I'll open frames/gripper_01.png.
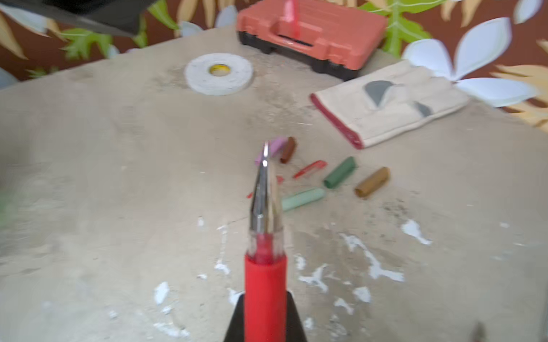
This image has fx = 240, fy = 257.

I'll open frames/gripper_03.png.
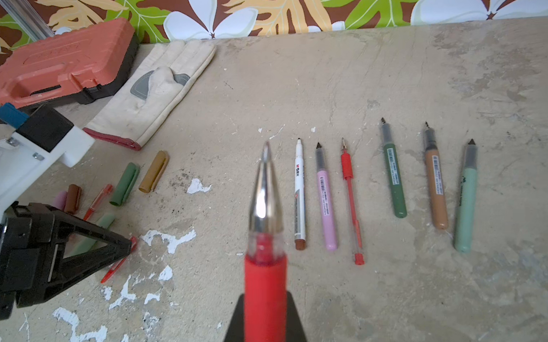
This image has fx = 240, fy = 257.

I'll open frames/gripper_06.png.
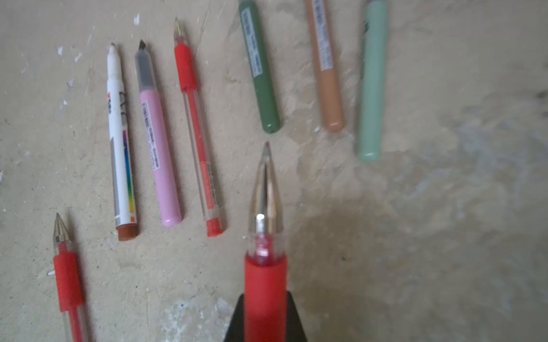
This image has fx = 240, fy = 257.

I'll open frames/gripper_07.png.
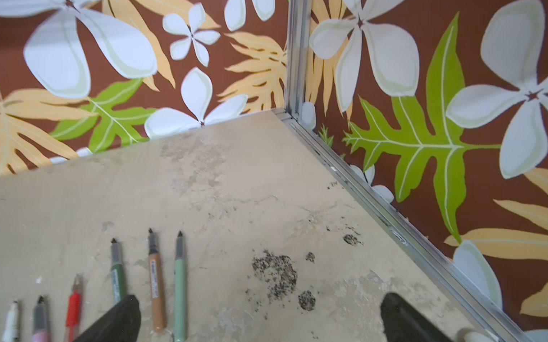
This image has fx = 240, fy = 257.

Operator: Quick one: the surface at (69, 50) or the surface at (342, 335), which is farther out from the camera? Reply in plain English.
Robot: Looks like the surface at (69, 50).
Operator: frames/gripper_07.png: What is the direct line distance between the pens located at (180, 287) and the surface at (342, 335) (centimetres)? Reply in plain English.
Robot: Looks like 17.1 cm.
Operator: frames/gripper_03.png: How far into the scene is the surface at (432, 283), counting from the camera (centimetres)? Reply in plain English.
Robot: Approximately 20.9 cm.
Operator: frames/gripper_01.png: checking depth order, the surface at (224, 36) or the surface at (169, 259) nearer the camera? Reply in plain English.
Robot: Going with the surface at (169, 259).
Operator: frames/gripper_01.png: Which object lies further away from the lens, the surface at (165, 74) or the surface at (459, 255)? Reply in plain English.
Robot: The surface at (165, 74), I'd say.
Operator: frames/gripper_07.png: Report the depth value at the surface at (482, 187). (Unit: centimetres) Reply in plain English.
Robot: Roughly 28.2 cm from the viewpoint.
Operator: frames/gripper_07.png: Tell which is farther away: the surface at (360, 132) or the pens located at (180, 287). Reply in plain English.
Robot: Farther: the surface at (360, 132)
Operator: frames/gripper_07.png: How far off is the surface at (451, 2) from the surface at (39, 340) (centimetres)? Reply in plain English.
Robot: Roughly 51.0 cm in a straight line.
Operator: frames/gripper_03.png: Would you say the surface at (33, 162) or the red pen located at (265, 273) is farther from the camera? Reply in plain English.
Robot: That's the surface at (33, 162).
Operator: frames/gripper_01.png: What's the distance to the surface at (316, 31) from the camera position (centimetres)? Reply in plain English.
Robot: 45.2 cm, roughly.
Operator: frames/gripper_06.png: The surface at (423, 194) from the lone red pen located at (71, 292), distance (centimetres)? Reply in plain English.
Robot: Straight line: 19.1 cm.
